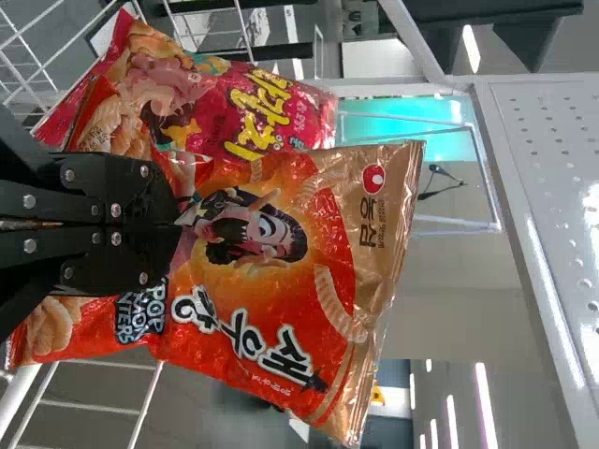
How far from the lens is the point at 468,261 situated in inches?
54.48

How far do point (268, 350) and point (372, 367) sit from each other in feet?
0.175

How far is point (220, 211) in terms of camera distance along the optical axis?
173mm

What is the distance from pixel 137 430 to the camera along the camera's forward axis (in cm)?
22.1

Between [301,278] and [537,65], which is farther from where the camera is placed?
[537,65]

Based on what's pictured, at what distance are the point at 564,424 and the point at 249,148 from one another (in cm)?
26.9

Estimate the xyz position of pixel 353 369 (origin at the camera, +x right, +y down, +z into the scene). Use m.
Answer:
(0.024, 0.073, 0.182)

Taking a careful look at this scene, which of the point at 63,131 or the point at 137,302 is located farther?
the point at 63,131

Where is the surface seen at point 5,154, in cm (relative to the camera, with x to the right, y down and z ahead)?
(-8.4, -1.9, 10.3)

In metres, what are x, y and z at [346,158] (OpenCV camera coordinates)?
(0.021, -0.031, 0.181)

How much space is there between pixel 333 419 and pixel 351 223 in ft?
0.334

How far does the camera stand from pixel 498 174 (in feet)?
1.024

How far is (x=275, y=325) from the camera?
18.1 cm

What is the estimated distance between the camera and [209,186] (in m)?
0.189

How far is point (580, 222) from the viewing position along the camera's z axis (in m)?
0.272

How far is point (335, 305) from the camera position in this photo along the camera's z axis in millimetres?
178

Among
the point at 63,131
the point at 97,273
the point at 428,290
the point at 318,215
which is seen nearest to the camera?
the point at 97,273

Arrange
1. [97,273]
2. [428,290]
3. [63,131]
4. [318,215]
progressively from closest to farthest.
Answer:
1. [97,273]
2. [318,215]
3. [63,131]
4. [428,290]

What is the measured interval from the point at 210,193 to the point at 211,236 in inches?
0.89

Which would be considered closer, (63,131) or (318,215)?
(318,215)

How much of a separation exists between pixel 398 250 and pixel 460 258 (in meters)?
1.337

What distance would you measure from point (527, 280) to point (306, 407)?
0.571ft

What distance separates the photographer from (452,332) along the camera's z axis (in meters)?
1.598
